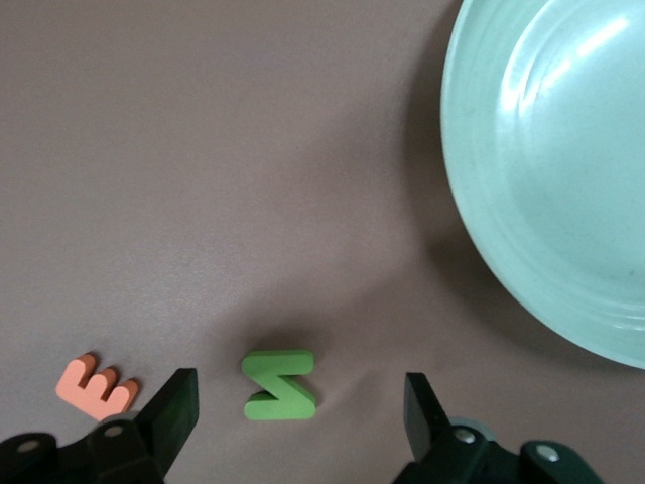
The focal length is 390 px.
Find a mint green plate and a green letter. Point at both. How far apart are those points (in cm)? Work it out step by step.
Mint green plate: at (542, 96), depth ≈ 16.4 cm
Green letter: at (285, 400), depth ≈ 17.4 cm
Gap across the image ≈ 17.2 cm
Depth gap = 17.4 − 16.4 = 1.0 cm
Straight-line distance = √(gap across the image² + depth gap²) = √(17.2² + 1.0²) = 17.2 cm
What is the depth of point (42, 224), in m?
0.179
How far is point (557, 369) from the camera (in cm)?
17.6
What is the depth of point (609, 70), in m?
0.163
